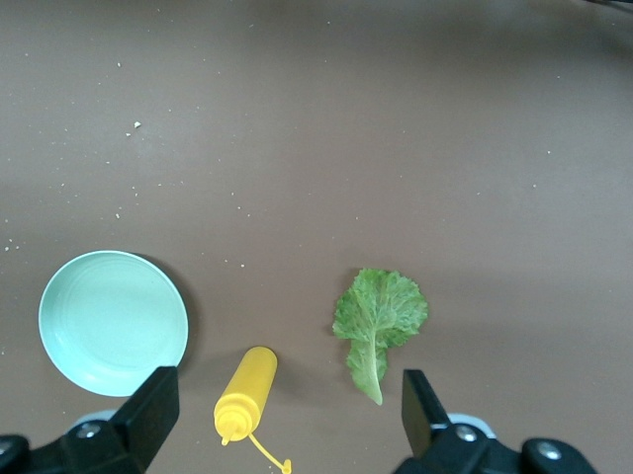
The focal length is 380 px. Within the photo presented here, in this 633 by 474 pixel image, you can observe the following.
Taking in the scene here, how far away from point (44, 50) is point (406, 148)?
0.480 metres

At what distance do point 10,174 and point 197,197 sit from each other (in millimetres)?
254

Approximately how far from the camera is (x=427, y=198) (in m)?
0.494

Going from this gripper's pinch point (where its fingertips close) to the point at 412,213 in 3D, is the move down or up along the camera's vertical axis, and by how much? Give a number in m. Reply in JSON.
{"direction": "up", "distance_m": 0.092}

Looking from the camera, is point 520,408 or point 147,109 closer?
point 147,109

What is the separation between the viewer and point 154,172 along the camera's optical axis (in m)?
0.499

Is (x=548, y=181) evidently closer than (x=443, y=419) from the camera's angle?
No

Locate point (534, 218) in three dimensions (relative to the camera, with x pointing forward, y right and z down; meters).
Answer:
(0.493, 0.279, -0.026)

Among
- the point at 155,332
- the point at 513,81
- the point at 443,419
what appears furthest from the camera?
the point at 155,332

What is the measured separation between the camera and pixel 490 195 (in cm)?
49.1

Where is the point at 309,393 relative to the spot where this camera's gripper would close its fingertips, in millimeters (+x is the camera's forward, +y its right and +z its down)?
(366, -3, 155)

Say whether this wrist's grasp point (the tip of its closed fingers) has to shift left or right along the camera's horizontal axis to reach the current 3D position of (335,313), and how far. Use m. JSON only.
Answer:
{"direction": "right", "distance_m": 0.033}

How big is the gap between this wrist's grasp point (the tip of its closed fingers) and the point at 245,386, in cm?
26.7

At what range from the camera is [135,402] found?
0.396 ft

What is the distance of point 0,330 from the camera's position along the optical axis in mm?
530

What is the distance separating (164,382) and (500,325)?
1.587 feet

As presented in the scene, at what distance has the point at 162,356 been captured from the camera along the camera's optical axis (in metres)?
0.517

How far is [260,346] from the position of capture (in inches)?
20.57

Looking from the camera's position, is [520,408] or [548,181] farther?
[520,408]

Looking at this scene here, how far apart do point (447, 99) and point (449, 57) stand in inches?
1.99

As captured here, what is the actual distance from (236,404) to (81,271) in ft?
0.962

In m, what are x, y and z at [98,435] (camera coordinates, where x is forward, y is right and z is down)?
(0.104, -0.060, 0.054)

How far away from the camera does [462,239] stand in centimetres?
49.9

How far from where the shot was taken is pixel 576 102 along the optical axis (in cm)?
47.5

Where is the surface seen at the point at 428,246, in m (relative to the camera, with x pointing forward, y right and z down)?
(0.501, 0.144, 0.010)

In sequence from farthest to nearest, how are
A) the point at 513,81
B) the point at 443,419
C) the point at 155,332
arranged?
the point at 155,332 > the point at 513,81 > the point at 443,419

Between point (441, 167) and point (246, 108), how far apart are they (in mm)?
260
